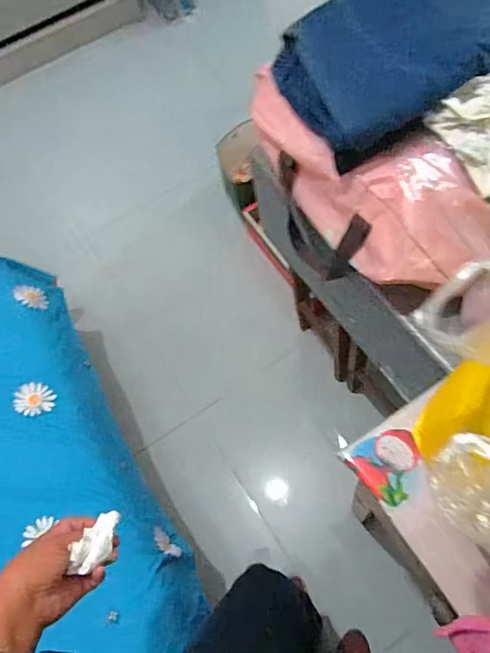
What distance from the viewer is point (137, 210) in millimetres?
2269

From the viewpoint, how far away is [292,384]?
1.754m

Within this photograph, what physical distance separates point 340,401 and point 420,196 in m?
1.129

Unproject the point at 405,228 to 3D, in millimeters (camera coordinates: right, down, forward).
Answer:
(222, -133, 663)

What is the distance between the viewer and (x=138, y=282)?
231.5 centimetres

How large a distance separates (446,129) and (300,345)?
1.172 meters

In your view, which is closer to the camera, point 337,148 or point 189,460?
point 337,148

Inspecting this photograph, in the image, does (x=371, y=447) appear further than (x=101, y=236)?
No

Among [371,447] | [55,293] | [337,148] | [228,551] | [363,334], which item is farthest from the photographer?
[228,551]

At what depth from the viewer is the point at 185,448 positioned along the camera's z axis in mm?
1608

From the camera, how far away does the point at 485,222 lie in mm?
633

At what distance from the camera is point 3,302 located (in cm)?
121.5

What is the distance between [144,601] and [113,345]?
4.859 ft

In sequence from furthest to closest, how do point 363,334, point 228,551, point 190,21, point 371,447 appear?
point 190,21
point 228,551
point 363,334
point 371,447

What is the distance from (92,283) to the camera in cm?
229.2

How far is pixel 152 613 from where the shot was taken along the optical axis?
89.1 cm

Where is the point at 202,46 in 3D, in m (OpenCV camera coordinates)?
(-0.170, -1.184, 2.196)

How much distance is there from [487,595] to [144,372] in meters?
1.904

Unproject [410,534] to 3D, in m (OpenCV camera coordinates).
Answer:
(0.189, 0.238, 0.525)

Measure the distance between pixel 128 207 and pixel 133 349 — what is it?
633mm

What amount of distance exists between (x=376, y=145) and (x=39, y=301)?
0.893m

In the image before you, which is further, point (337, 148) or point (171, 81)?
point (171, 81)

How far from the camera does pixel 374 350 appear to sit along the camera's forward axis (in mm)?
973
